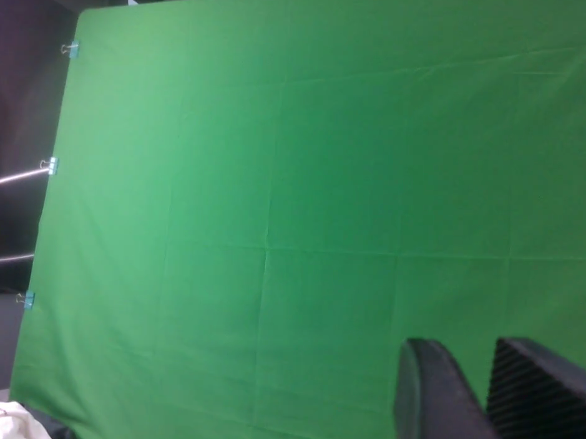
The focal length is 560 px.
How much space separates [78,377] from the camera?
940 mm

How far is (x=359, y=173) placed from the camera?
2.528 feet

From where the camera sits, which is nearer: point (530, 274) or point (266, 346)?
point (530, 274)

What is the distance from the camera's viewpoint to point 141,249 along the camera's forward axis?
91.6cm

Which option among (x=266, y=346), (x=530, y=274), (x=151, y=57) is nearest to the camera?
(x=530, y=274)

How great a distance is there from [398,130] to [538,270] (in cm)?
24.3

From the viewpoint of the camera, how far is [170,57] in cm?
93.7

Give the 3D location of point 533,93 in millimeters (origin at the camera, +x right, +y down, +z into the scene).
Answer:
(284, -149, 692)

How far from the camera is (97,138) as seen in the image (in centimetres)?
98.8

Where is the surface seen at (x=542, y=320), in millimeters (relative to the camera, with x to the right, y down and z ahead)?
(283, 115, 659)

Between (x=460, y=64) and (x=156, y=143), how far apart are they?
1.587 ft

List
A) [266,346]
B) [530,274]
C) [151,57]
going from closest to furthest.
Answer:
[530,274]
[266,346]
[151,57]

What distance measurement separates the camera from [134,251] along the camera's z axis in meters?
0.92

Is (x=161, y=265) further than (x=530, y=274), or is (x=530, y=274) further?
(x=161, y=265)

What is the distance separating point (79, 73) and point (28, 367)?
21.43 inches

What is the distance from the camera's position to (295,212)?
2.640ft

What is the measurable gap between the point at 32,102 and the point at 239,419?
29.22 inches

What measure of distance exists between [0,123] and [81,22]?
24.8 cm

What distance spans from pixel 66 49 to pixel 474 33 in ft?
2.44

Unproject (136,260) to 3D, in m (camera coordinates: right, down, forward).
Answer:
(-0.256, 0.067, 0.917)

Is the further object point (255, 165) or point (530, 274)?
point (255, 165)

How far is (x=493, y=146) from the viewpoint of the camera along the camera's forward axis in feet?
2.31

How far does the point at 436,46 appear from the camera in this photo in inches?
29.48
